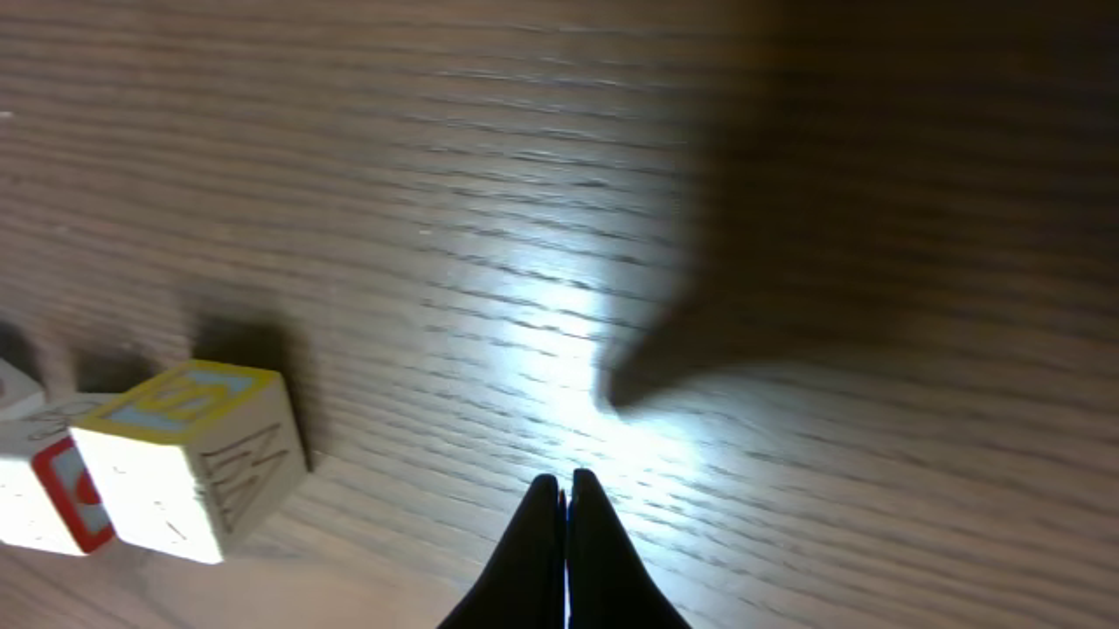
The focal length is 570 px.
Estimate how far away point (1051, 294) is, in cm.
7.8
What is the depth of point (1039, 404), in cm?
8.4
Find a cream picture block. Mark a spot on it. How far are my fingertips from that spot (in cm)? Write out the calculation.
Where the fingertips would meet: at (553, 520), depth ≈ 9.5 cm
Cream picture block: at (193, 451), depth ≈ 11.1 cm
Forward = object depth − fingertip depth = 11.1 − 9.5 = 1.6 cm
Right of the fingertips ≈ -7.1 cm
Down from the fingertips ≈ -0.7 cm
Straight-line distance = √(forward² + right² + down²) = √(1.6² + (-7.1)² + (-0.7)²) = 7.3 cm
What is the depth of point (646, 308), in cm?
9.8
